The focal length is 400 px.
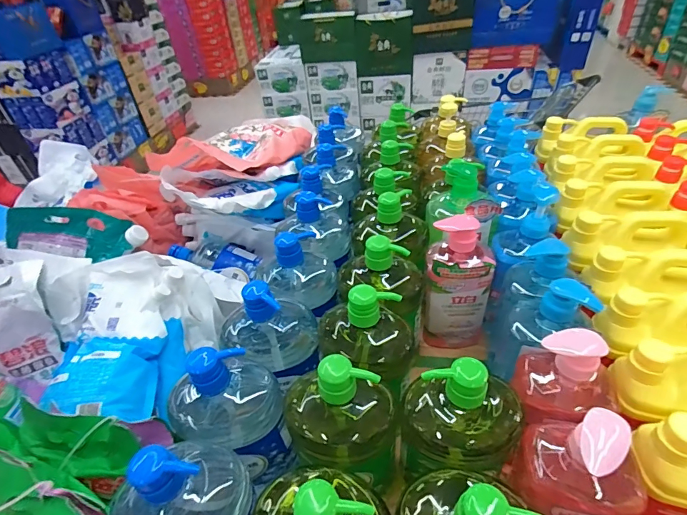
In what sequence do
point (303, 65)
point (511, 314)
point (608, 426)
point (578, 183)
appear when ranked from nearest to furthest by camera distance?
point (608, 426) → point (511, 314) → point (578, 183) → point (303, 65)

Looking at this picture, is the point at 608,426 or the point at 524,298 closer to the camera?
the point at 608,426

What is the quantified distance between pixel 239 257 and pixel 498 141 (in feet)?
1.84

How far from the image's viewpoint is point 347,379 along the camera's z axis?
377 mm

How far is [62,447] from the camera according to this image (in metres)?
0.47

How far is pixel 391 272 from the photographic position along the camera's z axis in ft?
1.81

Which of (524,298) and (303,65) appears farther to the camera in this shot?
(303,65)

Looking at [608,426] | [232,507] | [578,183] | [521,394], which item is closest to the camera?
[608,426]

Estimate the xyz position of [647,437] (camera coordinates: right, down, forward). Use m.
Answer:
(0.267, 0.158, 0.353)

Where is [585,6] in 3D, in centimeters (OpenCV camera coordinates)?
(105.1, -109.4, 174.6)

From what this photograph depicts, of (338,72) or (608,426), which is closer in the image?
(608,426)

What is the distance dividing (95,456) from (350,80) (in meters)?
2.01

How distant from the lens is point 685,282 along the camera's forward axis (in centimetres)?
48.2

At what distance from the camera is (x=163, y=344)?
63.1cm

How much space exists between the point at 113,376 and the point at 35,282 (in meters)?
0.23

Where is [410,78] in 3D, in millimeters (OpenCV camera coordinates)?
(339, -901, 2015)

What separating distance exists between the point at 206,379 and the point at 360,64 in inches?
77.35

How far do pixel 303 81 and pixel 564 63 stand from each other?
125.6cm

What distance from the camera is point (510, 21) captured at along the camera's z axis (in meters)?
1.81

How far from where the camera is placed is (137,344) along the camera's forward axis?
0.62 m

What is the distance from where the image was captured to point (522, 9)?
1773 millimetres

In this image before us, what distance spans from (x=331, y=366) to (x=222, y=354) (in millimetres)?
109

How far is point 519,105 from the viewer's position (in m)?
1.94
